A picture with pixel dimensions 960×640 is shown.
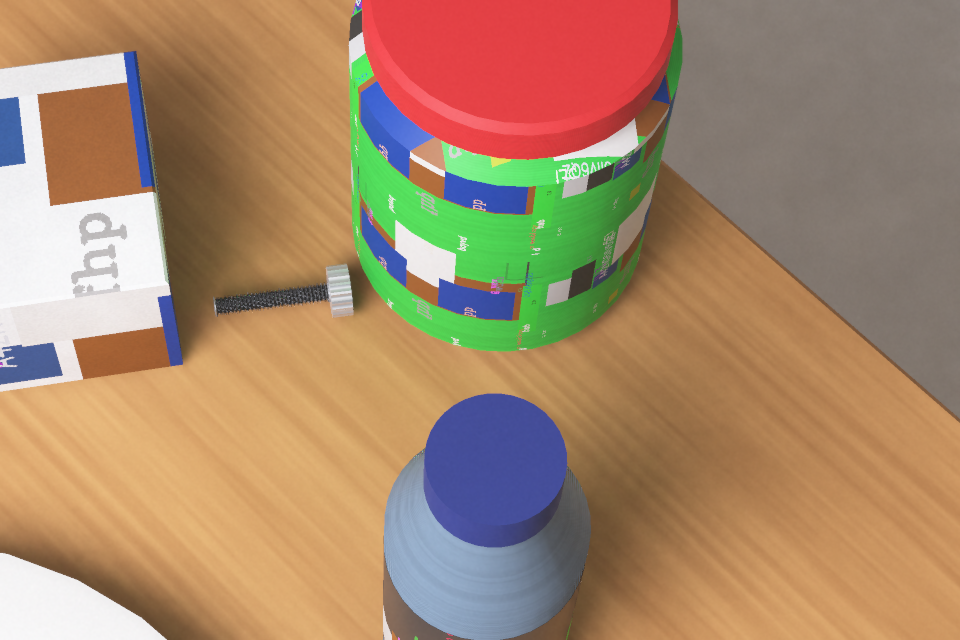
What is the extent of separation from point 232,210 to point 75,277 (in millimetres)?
77

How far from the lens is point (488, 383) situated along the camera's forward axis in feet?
2.017

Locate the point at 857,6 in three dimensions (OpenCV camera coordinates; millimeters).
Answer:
(259, -215, 1541)

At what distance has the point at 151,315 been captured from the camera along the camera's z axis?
22.95 inches

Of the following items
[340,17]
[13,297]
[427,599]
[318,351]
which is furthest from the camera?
[340,17]

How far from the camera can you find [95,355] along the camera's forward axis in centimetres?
59.8

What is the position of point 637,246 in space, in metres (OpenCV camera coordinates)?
(0.043, -0.020, 0.606)

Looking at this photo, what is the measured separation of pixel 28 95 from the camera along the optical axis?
0.592 m

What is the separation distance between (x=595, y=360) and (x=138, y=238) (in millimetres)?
131

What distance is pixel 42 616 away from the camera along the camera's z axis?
0.562m

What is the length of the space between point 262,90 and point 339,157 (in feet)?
0.104

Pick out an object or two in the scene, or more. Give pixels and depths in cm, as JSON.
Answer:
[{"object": "bolt", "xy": [298, 296], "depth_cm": 61.4}]

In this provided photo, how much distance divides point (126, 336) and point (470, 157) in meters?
0.118

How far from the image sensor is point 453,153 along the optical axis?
53.1cm

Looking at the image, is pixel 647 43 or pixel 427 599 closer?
pixel 427 599

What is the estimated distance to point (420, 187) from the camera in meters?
0.546

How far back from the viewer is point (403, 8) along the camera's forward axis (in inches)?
20.80

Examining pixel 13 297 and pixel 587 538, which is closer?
pixel 587 538
